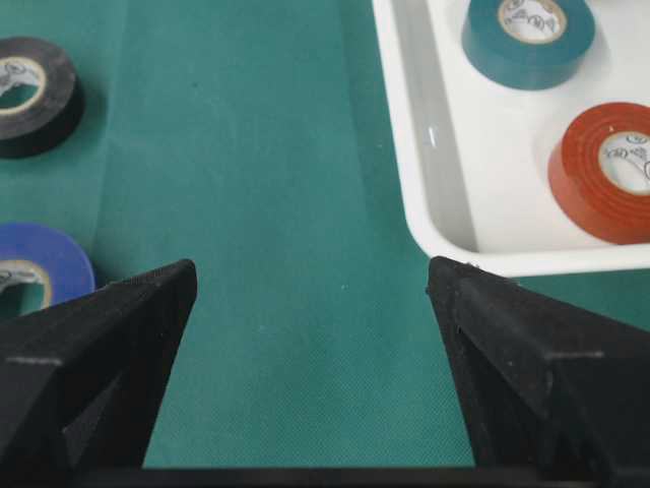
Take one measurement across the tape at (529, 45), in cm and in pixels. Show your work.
Physical size ≈ 6.7 cm
Edges: (463, 44), (590, 44)
Apparent size = 590 - 463 = 127 px
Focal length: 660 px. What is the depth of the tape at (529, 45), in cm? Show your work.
Depth = focal length * physical size / apparent size = 660 * 6.7 / 127 = 34.8 cm
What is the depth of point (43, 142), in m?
0.334
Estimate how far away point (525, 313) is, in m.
0.107
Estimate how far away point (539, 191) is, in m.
0.336
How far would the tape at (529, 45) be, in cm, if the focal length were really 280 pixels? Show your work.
Depth = focal length * physical size / apparent size = 280 * 6.7 / 127 = 14.8 cm
